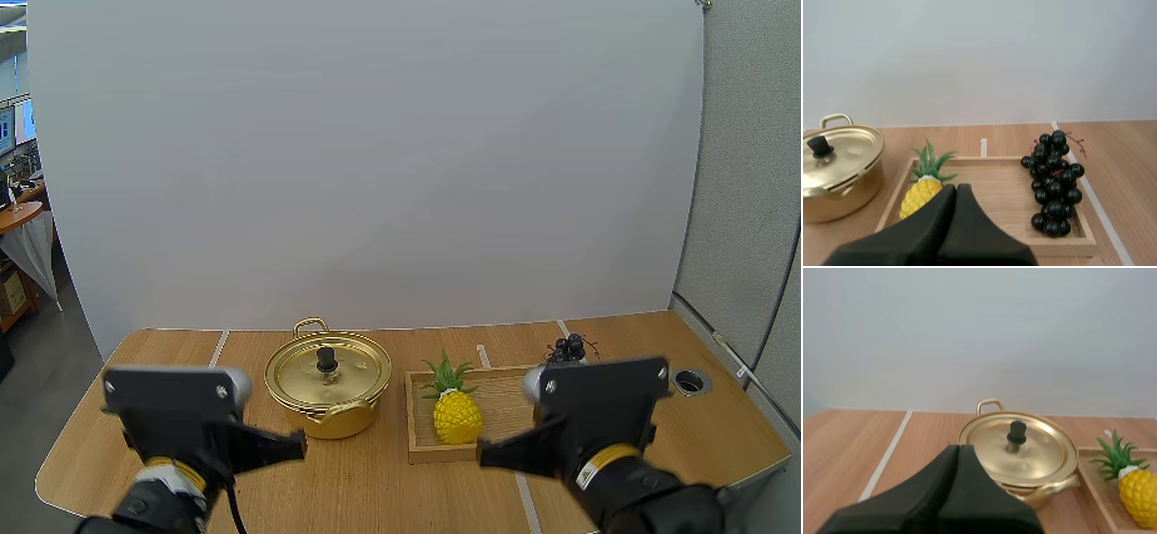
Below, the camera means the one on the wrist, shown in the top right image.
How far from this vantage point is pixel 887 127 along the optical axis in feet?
1.712

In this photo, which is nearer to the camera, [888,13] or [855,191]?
[855,191]

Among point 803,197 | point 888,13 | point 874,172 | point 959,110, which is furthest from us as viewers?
point 959,110

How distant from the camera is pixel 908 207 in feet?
0.798

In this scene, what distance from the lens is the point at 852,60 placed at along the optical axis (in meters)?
0.433

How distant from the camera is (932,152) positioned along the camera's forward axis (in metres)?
0.321

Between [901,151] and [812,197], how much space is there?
0.210 m

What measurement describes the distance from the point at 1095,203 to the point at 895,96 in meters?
0.436

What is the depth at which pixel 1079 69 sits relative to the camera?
17.17 inches

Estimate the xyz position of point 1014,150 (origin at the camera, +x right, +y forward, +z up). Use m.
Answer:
(0.067, 0.426, -0.029)

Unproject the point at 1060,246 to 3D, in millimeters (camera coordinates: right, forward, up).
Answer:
(89, 240, -126)

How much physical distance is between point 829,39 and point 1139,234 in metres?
0.600

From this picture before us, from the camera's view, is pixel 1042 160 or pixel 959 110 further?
pixel 959 110

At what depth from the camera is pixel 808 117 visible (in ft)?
1.673

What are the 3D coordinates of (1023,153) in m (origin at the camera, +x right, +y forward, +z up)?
(0.082, 0.416, -0.035)

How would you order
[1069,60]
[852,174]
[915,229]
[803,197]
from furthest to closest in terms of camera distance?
1. [1069,60]
2. [852,174]
3. [803,197]
4. [915,229]

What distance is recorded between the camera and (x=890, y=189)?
35.0cm

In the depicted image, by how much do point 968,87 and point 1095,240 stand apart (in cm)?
35.1

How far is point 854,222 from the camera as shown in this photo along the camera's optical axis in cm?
30.0

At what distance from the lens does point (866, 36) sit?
40.7 centimetres

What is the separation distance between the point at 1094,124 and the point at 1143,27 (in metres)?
0.203

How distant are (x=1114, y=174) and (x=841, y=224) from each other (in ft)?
1.403

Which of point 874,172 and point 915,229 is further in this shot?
point 874,172
